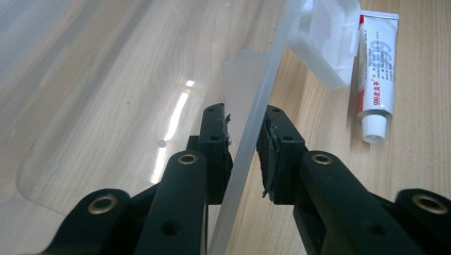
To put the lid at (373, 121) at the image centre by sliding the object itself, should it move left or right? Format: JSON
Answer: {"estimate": "left"}
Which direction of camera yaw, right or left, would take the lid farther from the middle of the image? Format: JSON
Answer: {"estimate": "left"}
